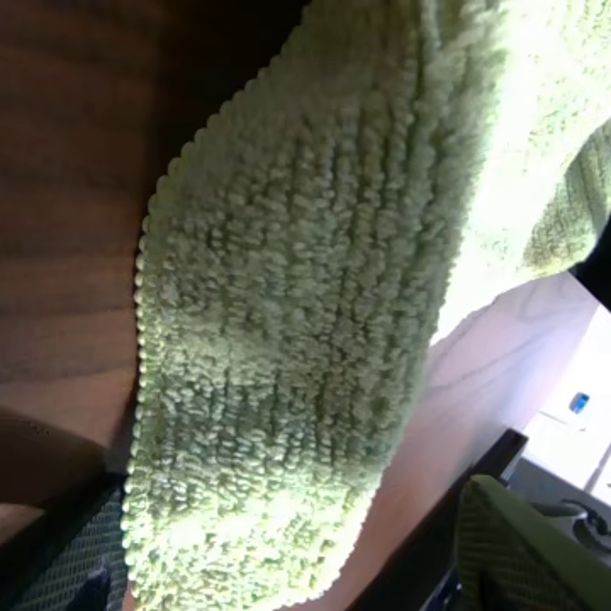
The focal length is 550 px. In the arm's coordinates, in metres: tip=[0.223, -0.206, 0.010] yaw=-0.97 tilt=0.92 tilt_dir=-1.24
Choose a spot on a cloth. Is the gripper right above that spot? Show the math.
Cloth: at (302, 306)
Going straight down, the gripper lands at: (283, 501)
Offset right in the picture ≈ 0.005 m
Offset up in the picture ≈ 0.039 m
Picture right, in the arm's axes = (cos(yaw), sin(yaw)) = (cos(-0.97), sin(-0.97)) = (0.565, -0.825)
Picture up, in the arm's axes = (-sin(yaw), cos(yaw)) = (0.825, 0.565)
Move = offset right * picture right + offset up * picture up = 0.005 * (0.565, -0.825) + 0.039 * (0.825, 0.565) = (0.035, 0.018) m
New position = tip + move = (0.223, -0.206) + (0.035, 0.018) = (0.258, -0.188) m
Distance to move = sqrt(0.035^2 + 0.018^2) = 0.039 m
Lined up (within 0.02 m)? 0.039 >= 0.02, so no
